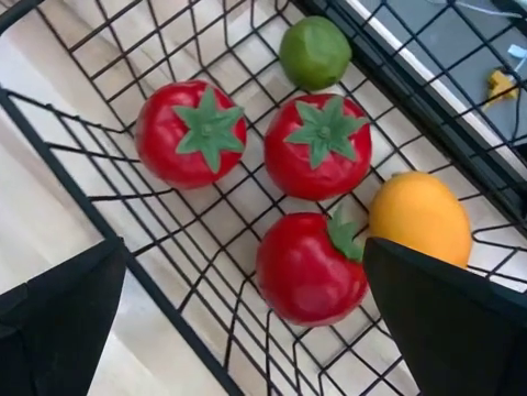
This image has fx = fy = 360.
1. Say the move that gets the fingers lined up with the small green lime-like ball. Answer in millimetres.
54 mm right; 62 mm up
2. How far off is the orange fruit from the hand's fingertips (millimetres)?
approx. 154 mm
3. How much further along its pointing direction must the tool tip go to reach the level of the small green lime-like ball (millimetres)?
approx. 160 mm
